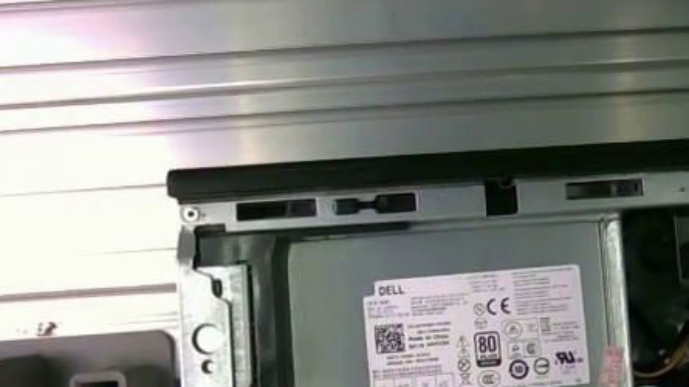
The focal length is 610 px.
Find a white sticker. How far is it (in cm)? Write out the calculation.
Location: (468, 333)
Edge pixels: (368, 343), (584, 324)
Apparent size = sqrt((584 - 368)^2 + (343 - 324)^2) = 217 px
Real size: about 7.7 cm
Distance = focal length * real size / apparent size = 610 * 7.7 / 217 = 21.6 cm
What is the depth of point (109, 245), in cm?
37.3
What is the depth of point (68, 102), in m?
0.376
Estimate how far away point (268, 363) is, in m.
0.204
